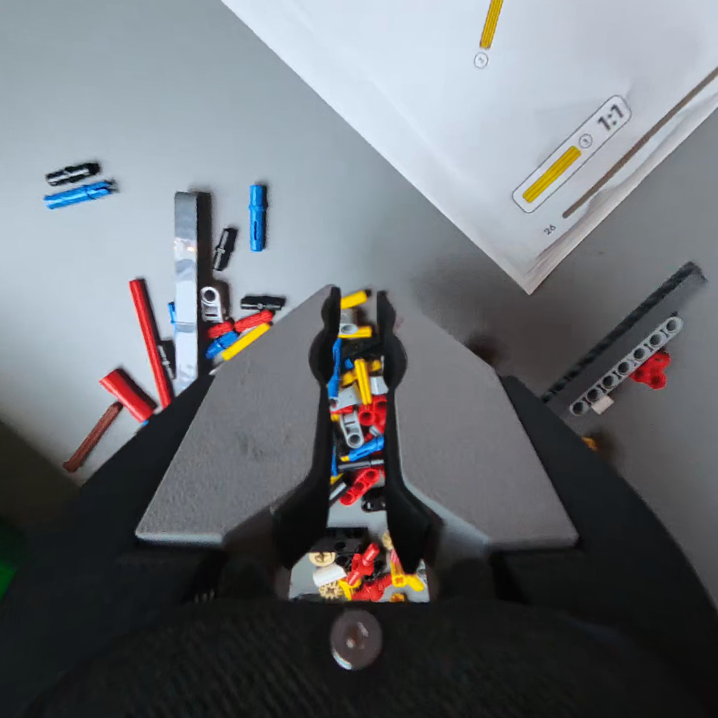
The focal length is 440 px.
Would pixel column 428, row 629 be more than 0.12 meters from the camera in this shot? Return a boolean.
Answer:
false
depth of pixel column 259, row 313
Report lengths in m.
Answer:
roughly 0.175 meters
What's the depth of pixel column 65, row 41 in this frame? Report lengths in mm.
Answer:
roughly 141 millimeters
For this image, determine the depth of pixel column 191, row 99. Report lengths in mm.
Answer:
roughly 148 millimeters
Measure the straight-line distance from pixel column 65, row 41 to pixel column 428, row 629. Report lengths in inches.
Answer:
roughly 7.7 inches
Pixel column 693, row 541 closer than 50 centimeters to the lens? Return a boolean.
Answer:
true
